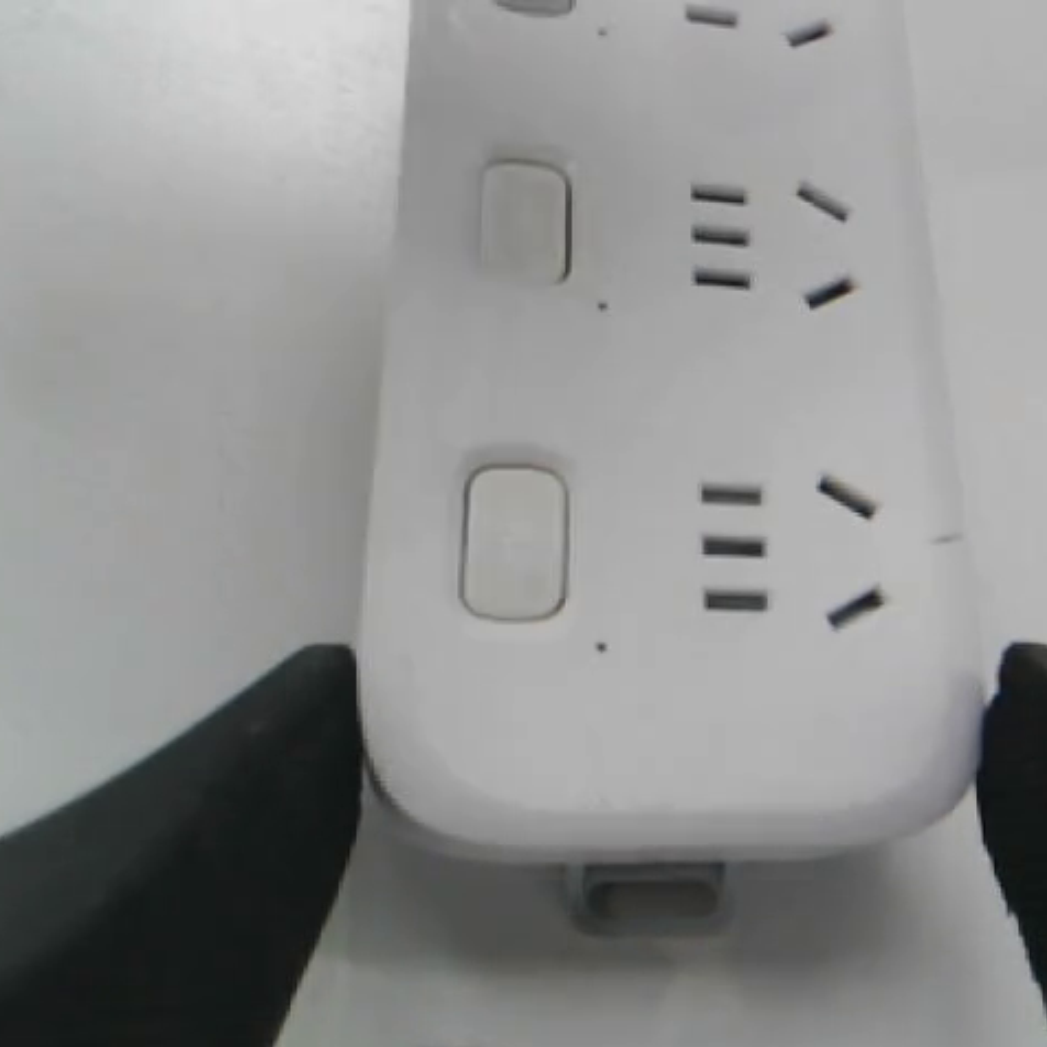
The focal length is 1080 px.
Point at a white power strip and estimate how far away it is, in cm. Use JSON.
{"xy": [665, 627], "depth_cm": 10.7}
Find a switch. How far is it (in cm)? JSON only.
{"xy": [513, 539], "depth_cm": 10.8}
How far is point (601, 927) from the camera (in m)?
0.13
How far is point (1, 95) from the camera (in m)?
0.16
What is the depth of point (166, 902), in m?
0.07
